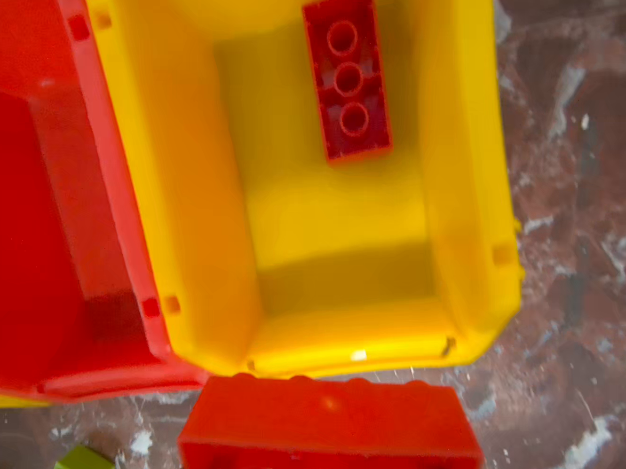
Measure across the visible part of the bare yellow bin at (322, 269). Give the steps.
Actual span ≈ 12.0 cm
Opposite edges: (135, 191), (504, 159)
Span in pixels = √((504 − 135)² + (191 − 159)²) = 370 px
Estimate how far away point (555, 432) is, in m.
0.186
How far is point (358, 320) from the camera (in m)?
0.164
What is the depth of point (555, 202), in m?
0.164
